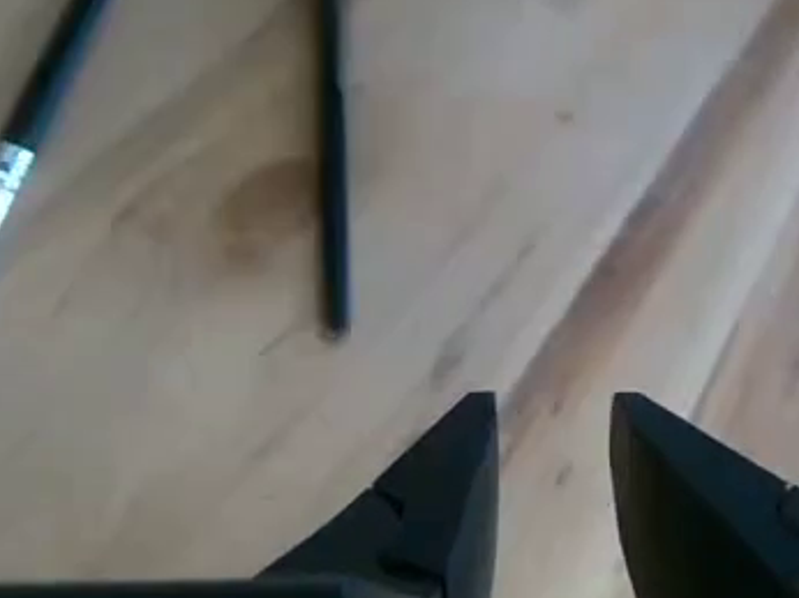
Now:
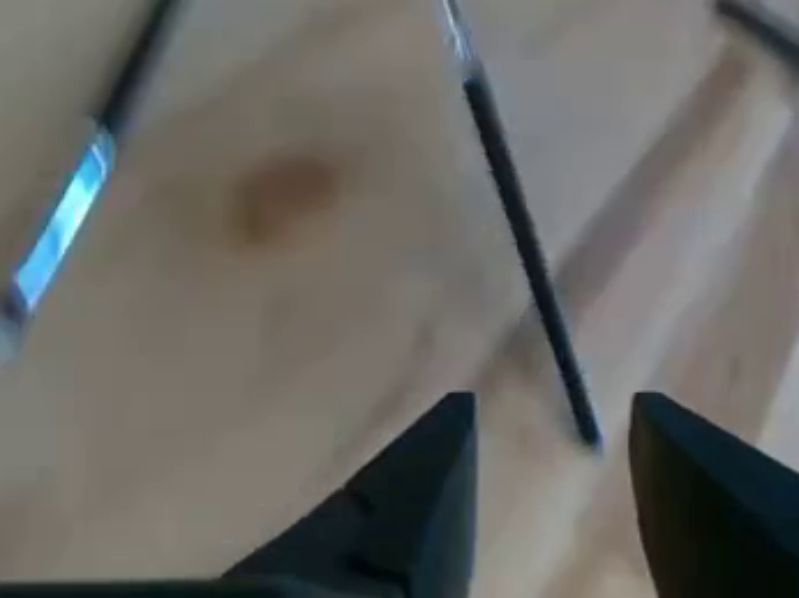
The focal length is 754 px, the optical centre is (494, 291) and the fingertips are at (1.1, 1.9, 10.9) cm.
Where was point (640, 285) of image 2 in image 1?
[694, 273]
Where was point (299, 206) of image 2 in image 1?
[295, 223]
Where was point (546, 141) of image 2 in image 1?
[589, 115]
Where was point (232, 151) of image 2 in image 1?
[214, 162]
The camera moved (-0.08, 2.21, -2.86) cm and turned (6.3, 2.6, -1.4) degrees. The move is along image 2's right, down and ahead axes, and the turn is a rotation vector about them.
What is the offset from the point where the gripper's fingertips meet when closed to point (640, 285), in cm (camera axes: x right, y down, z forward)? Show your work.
In image 1: (694, 273)
Lens distortion: small
Corrected for the turn = (694, 273) rotated by (-6.3, -2.6, 1.4) degrees = (658, 360)
Disparity in y = 360 - 285 = 75 px
Pixels from centre = 360 - 291 = 69 px
Depth = (focal length * move down - pixels from centre * move ahead) / disparity = (754 * 2.21 - 69 * (-2.86)) / 75 = (1666.34 - (-197.34)) / 75 = 1863.68 / 75 = 24.8 cm
Right of the camera = (x - centre x) * depth / focal length = (640 - 494) * 24.8 / 754 = 4.8 cm
Down from the camera = (y - centre y) * depth / focal length = (285 - 291) * 24.8 / 754 = -0.2 cm
Offset = (right, down, depth) - fingertips = (4.8, -0.2, 24.8) - (1.1, 1.9, 10.9) = (3.7, -2.1, 13.9) cm
Is that point where the fingertips would close? no
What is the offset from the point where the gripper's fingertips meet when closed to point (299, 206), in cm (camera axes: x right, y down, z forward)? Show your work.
In image 1: (295, 223)
Lens distortion: small
Corrected for the turn = (295, 223) rotated by (-6.3, -2.6, 1.4) degrees = (260, 300)
Disparity in y = 300 - 206 = 94 px
Pixels from centre = 300 - 291 = 9 px
Depth = (focal length * move down - pixels from centre * move ahead) / disparity = (754 * 2.21 - 9 * (-2.86)) / 94 = (1666.34 - (-25.74)) / 94 = 1692.08 / 94 = 18.0 cm
Right of the camera = (x - centre x) * depth / focal length = (299 - 494) * 18.0 / 754 = -4.7 cm
Down from the camera = (y - centre y) * depth / focal length = (206 - 291) * 18.0 / 754 = -2.0 cm
Offset = (right, down, depth) - fingertips = (-4.7, -2.0, 18.0) - (1.1, 1.9, 10.9) = (-5.8, -3.9, 7.1) cm
Is that point where the fingertips would close? no
